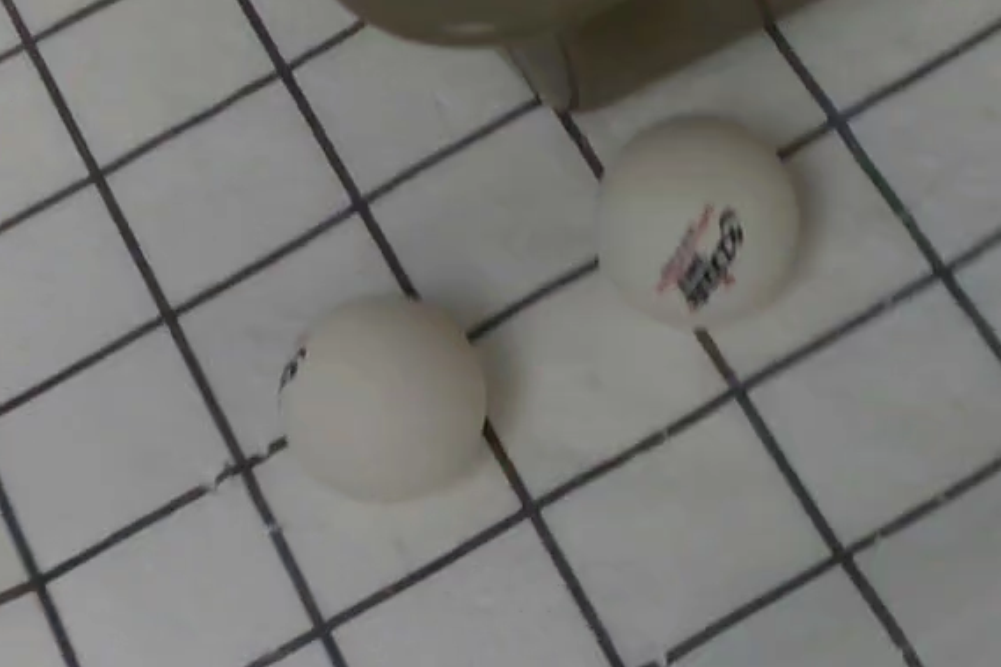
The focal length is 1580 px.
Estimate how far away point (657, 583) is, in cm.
30.9
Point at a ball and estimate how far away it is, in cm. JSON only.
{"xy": [382, 393], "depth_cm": 29.3}
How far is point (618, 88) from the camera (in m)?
0.336
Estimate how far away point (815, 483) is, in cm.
31.1
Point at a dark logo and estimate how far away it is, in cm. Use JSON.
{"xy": [695, 270], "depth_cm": 30.3}
